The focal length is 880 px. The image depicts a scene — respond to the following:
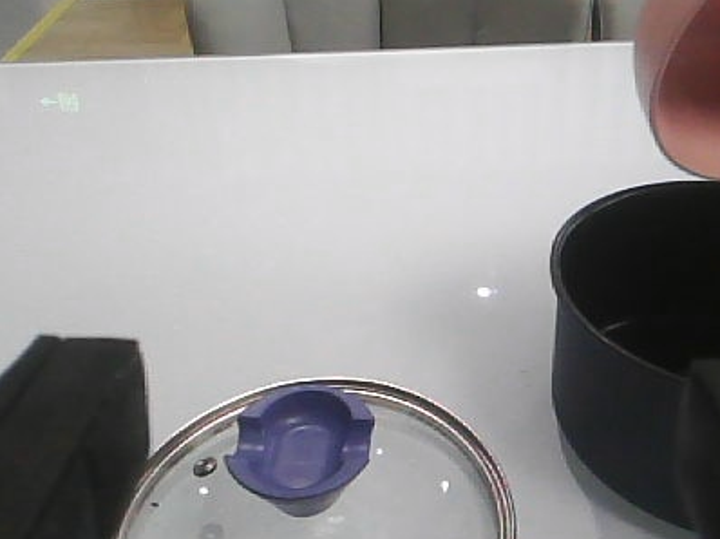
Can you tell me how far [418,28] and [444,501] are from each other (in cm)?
85.7

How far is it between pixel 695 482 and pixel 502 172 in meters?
0.577

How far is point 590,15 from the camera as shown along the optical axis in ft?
3.446

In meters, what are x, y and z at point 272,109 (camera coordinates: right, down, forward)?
(-0.077, -0.140, 0.776)

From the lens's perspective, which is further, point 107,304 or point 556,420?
point 107,304

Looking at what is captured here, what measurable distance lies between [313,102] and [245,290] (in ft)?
0.924

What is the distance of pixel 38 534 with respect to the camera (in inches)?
3.04

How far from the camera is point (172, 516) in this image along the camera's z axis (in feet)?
1.347

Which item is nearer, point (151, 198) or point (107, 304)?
point (107, 304)

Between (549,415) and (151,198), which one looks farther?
(151,198)

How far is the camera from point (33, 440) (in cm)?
8.4

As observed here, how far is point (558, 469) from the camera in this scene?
41.7 cm

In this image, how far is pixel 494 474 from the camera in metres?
0.403

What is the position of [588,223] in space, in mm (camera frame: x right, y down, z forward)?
(115, -23, 439)

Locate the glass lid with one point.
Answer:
(310, 534)

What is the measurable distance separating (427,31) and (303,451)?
2.883ft

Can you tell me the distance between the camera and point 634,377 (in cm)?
34.5

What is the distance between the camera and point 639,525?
0.387 meters
